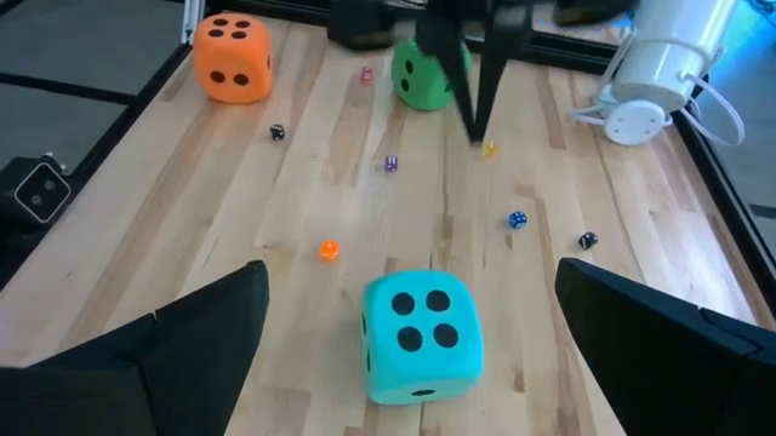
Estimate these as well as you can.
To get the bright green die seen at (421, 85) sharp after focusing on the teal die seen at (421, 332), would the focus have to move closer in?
no

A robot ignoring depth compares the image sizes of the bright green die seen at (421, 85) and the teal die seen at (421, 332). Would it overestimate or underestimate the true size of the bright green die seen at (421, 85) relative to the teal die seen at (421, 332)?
underestimate

